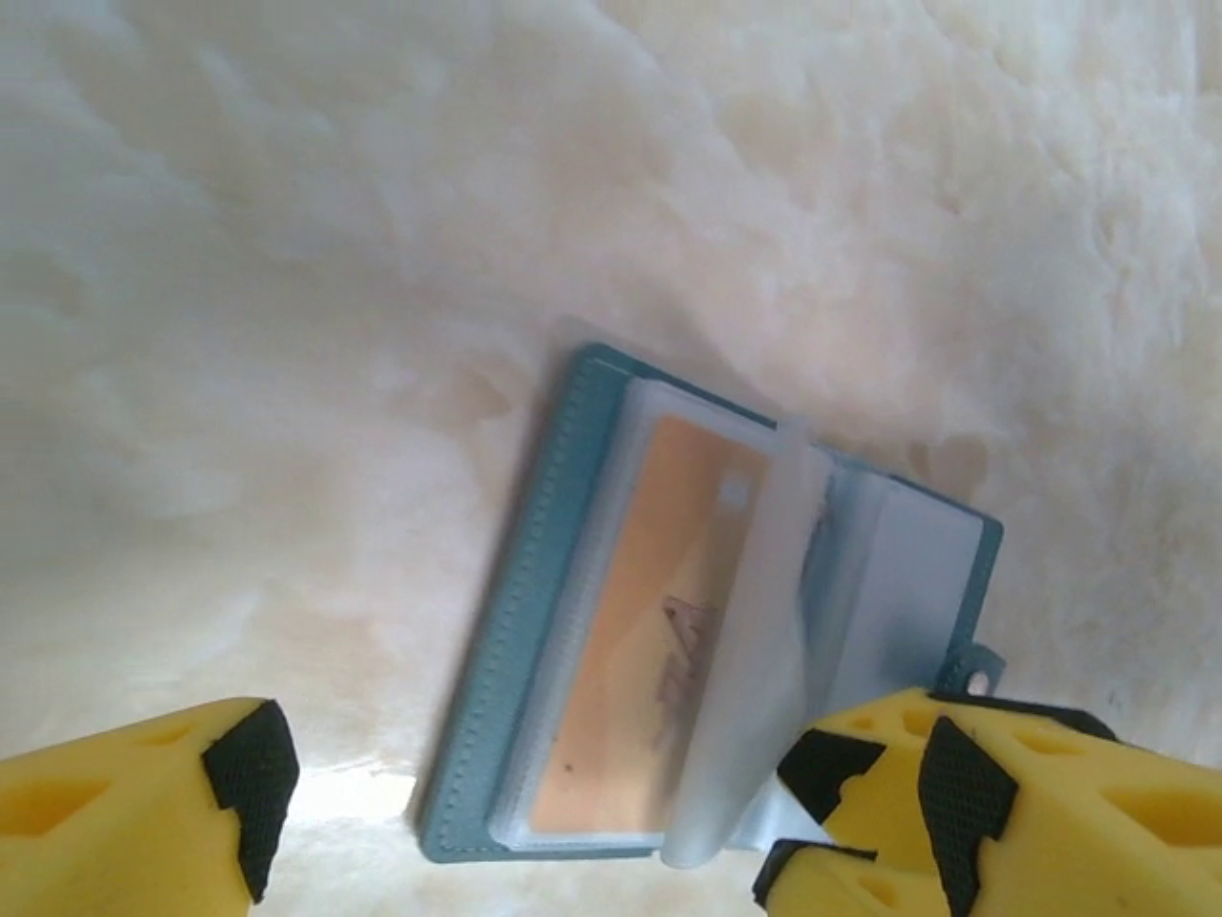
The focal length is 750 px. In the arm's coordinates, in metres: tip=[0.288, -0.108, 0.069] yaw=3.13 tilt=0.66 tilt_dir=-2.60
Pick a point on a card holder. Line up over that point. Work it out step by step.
Card holder: at (499, 633)
Going straight down, the gripper lands at: (435, 613)
Offset right in the image ≈ 0.011 m
Offset up in the image ≈ -0.005 m
Image right, in the arm's axes = (cos(yaw), sin(yaw)) = (cos(3.13), sin(3.13)) = (-1.000, 0.012)
Image up, in the arm's axes = (-sin(yaw), cos(yaw)) = (-0.012, -1.000)
Move = offset right × image right + offset up × image up = 0.011 × (-1.000, 0.012) + (-0.005) × (-0.012, -1.000) = (-0.011, 0.005) m
Target = tip + move = (0.288, -0.108) + (-0.011, 0.005) = (0.277, -0.103) m
Length of the move = √((-0.011)² + 0.005²) = 0.012 m
Lined up to begin with (within 0.02 m)? 0.012 < 0.02, so yes
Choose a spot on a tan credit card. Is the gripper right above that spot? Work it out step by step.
Tan credit card: at (640, 633)
Going straight down, the gripper lands at: (435, 613)
Offset right in the image ≈ 0.038 m
Offset up in the image ≈ -0.008 m
Image right, in the arm's axes = (cos(yaw), sin(yaw)) = (cos(3.13), sin(3.13)) = (-1.000, 0.012)
Image up, in the arm's axes = (-sin(yaw), cos(yaw)) = (-0.012, -1.000)
Move = offset right × image right + offset up × image up = 0.038 × (-1.000, 0.012) + (-0.008) × (-0.012, -1.000) = (-0.038, 0.008) m
Target = tip + move = (0.288, -0.108) + (-0.038, 0.008) = (0.250, -0.100) m
Length of the move = √((-0.038)² + 0.008²) = 0.039 m
Lined up (within 0.02 m)? 0.039 ≥ 0.02, so no
